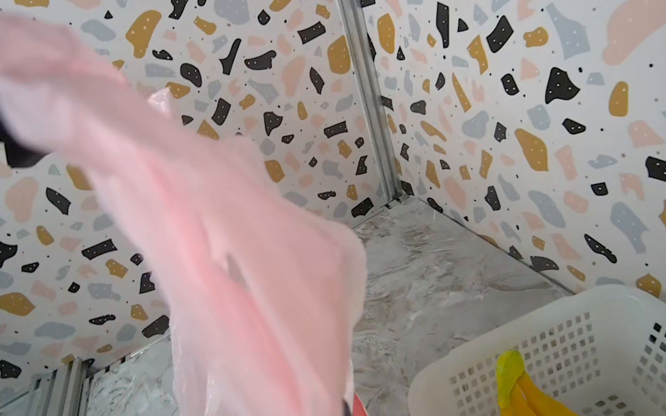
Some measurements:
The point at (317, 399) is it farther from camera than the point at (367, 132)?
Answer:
Nope.
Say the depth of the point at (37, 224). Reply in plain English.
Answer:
Along the camera's viewing axis, the point at (37, 224) is 63.5 centimeters out.
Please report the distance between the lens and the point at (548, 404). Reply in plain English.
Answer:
The picture puts the point at (548, 404) at a depth of 36.6 centimeters.
